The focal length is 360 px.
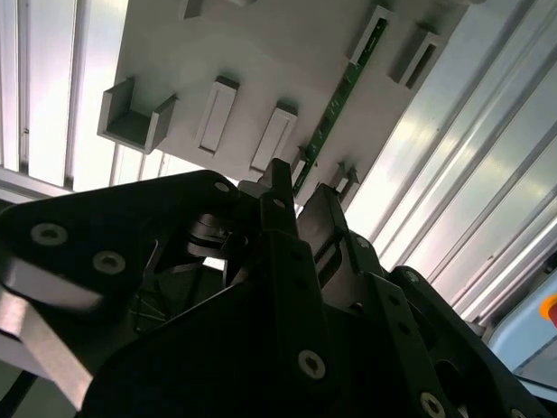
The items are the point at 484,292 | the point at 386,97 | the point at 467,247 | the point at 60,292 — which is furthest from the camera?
the point at 484,292

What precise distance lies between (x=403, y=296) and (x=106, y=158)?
0.285 meters

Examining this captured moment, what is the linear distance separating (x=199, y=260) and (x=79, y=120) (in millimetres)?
243

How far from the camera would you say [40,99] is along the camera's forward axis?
28.1cm

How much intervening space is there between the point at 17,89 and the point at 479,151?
1.217 feet

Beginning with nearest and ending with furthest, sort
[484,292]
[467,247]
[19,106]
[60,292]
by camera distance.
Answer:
[60,292] < [19,106] < [467,247] < [484,292]

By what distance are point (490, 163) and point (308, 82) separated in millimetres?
166

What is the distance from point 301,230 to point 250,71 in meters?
0.150

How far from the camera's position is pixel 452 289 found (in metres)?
0.367

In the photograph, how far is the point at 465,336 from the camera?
0.100 meters

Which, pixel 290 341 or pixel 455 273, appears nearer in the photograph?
pixel 290 341

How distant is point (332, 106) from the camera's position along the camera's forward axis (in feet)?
0.864

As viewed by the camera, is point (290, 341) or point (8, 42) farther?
point (8, 42)

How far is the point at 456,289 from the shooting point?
36.7 cm

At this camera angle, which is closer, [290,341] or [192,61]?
[290,341]

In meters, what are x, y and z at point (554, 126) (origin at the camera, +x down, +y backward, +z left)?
(-0.063, -0.274, -0.213)

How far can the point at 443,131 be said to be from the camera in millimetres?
279

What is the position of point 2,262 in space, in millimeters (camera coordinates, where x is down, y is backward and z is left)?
(10, -65, 51)

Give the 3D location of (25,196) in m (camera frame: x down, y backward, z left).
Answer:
(-0.012, -0.328, 0.235)

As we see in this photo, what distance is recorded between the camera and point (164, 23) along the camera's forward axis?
0.240m

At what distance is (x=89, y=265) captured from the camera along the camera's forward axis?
6.9cm

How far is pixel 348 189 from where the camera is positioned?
0.920 ft

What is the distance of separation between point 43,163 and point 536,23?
0.396 meters
